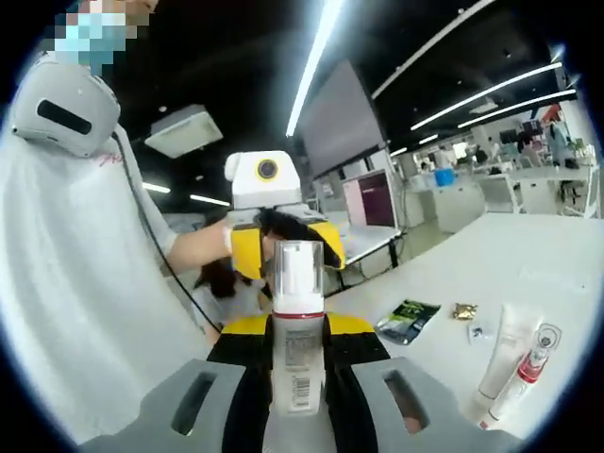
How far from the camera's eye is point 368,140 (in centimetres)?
56.3

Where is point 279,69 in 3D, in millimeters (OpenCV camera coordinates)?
(-242, -2014, 1961)

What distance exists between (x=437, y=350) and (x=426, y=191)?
10.487 ft

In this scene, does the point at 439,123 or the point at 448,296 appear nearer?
the point at 448,296

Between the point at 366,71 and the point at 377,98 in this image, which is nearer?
the point at 366,71

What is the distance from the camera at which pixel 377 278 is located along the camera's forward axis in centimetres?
68.0

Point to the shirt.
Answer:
[85,283]

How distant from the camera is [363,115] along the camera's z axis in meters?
0.536

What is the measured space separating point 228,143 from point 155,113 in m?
1.740

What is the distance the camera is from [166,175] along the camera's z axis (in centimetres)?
362.7

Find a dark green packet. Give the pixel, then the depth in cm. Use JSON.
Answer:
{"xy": [405, 319], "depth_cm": 39.9}

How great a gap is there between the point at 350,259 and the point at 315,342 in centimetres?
56.8

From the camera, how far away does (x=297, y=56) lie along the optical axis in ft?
5.825

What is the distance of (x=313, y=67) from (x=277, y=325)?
242.5 cm

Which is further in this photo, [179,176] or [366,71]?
[179,176]

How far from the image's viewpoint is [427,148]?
4.265 m

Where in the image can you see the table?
[528,255]

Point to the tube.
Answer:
(505, 363)

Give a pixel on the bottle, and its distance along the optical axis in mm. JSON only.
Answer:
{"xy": [297, 330], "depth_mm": 94}

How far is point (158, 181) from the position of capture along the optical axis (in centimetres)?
364.4

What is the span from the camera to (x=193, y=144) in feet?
8.794

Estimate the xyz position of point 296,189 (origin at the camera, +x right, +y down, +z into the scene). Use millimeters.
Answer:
(-2, -43, 226)
